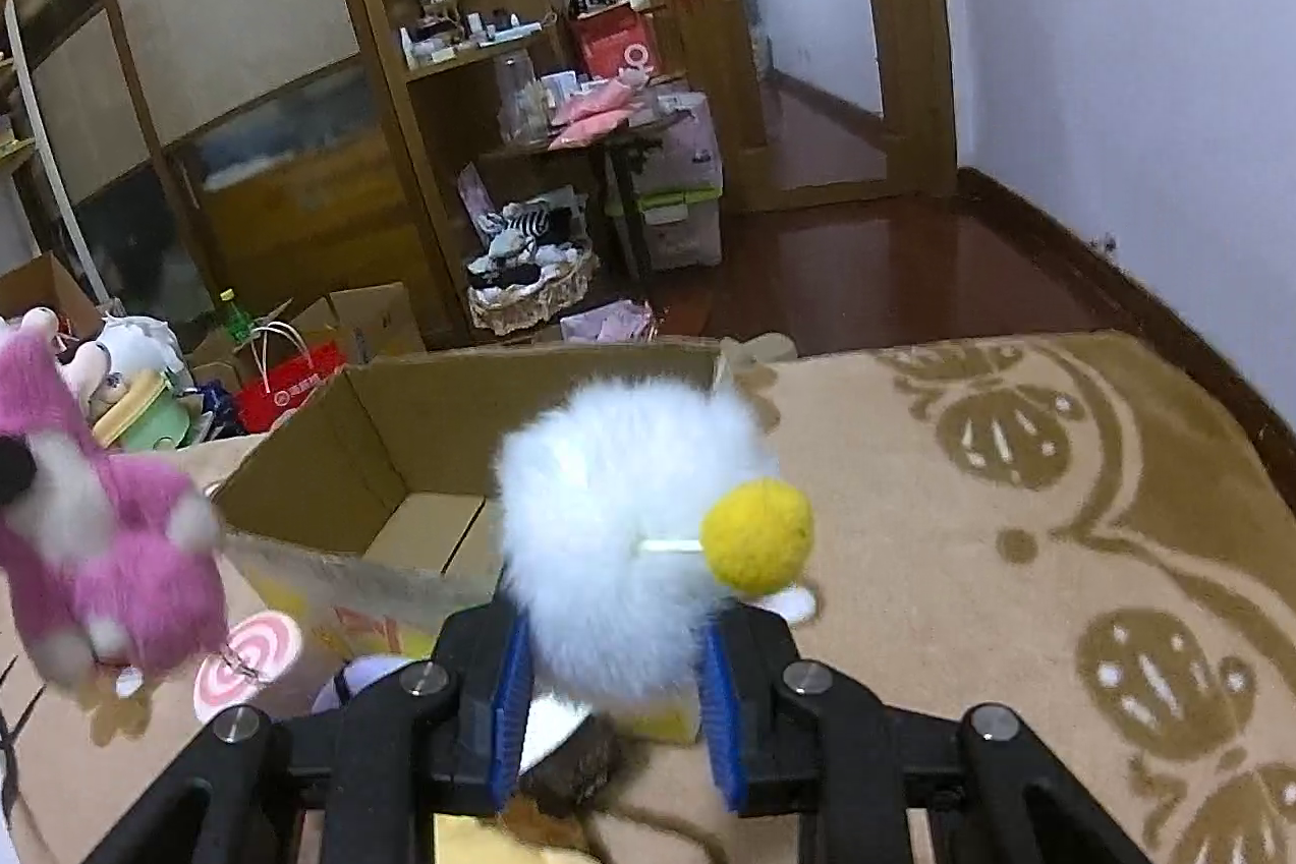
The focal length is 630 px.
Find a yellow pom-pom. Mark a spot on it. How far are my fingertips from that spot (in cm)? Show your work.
Where the fingertips would meet: pixel (618, 571), depth: about 12.9 cm
Yellow pom-pom: pixel (762, 533), depth: about 8.1 cm
Ahead = object depth - fingertip depth = 8.1 - 12.9 = -4.8 cm
Right of the fingertips: about 1.9 cm
Down from the fingertips: about -1.8 cm
Total distance = sqrt(ahead^2 + right^2 + down^2) = sqrt((-4.8)^2 + 1.9^2 + (-1.8)^2) = 5.5 cm
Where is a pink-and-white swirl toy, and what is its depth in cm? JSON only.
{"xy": [250, 666], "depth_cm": 25.1}
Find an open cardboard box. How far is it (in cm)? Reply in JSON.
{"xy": [372, 437], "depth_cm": 39.0}
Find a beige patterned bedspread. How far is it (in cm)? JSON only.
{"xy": [1075, 537], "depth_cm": 25.7}
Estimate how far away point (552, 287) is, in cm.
130.8
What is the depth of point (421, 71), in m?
1.130
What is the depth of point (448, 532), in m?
0.380
